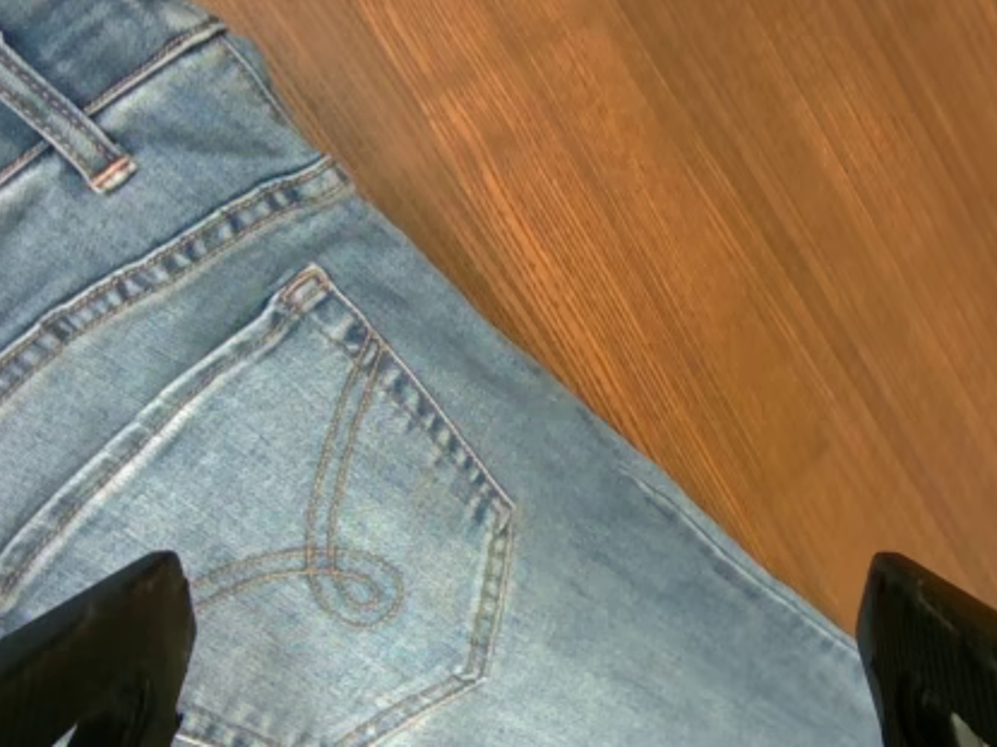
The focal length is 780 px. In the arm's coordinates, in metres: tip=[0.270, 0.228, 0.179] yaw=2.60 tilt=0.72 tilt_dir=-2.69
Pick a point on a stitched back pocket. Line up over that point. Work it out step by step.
Stitched back pocket: at (294, 469)
Where the gripper would land: (288, 476)
Error right in the image: about 0.002 m
Error up in the image: about 0.002 m
Image right, in the arm's axes = (cos(yaw), sin(yaw)) = (cos(2.60), sin(2.60)) = (-0.857, 0.516)
Image up, in the arm's axes = (-sin(yaw), cos(yaw)) = (-0.516, -0.857)
Move = error right * image right + error up * image up = 0.002 * (-0.857, 0.516) + 0.002 * (-0.516, -0.857) = (-0.003, -0.001) m
New position = tip + move = (0.270, 0.228) + (-0.003, -0.001) = (0.267, 0.227) m
Distance to move = sqrt((-0.003)^2 + (-0.001)^2) = 0.003 m
Lined up before moving (within 0.02 m)? 0.003 < 0.02, so yes
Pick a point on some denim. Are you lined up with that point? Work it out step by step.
Denim: at (123, 351)
Where the gripper would land: (288, 476)
Error right in the image: about -0.053 m
Error up in the image: about 0.040 m
Image right, in the arm's axes = (cos(yaw), sin(yaw)) = (cos(2.60), sin(2.60)) = (-0.857, 0.516)
Image up, in the arm's axes = (-sin(yaw), cos(yaw)) = (-0.516, -0.857)
Move = error right * image right + error up * image up = -0.053 * (-0.857, 0.516) + 0.040 * (-0.516, -0.857) = (0.025, -0.062) m
New position = tip + move = (0.270, 0.228) + (0.025, -0.062) = (0.295, 0.166) m
Distance to move = sqrt(0.025^2 + (-0.062)^2) = 0.067 m
Lined up (within 0.02 m)? 0.067 >= 0.02, so no
